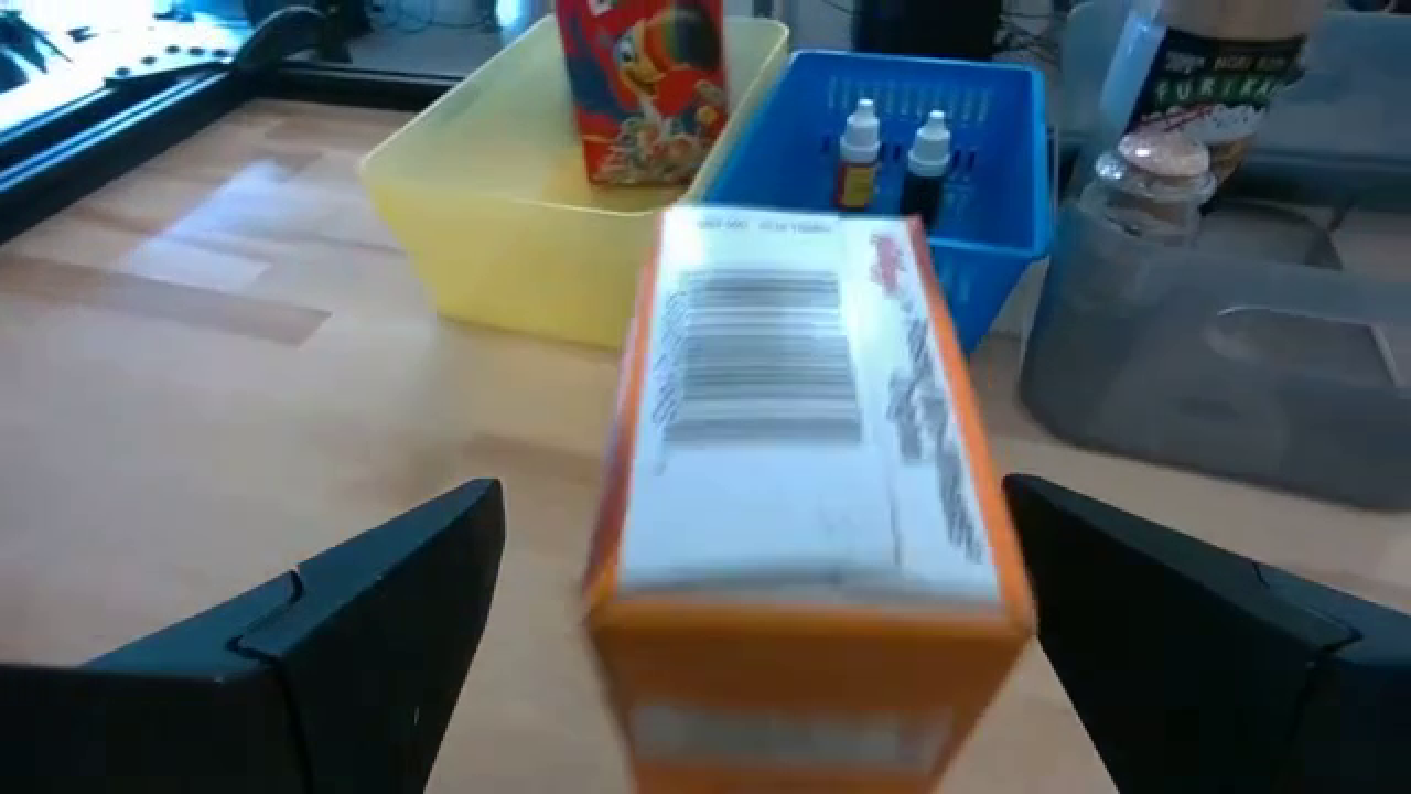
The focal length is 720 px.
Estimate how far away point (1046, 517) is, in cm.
9.6
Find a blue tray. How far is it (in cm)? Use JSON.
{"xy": [977, 279], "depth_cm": 23.3}
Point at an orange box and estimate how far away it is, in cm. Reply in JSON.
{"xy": [810, 618], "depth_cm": 6.4}
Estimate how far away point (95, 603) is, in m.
0.21
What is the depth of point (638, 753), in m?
0.09
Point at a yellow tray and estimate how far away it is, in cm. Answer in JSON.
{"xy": [525, 241], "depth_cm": 25.0}
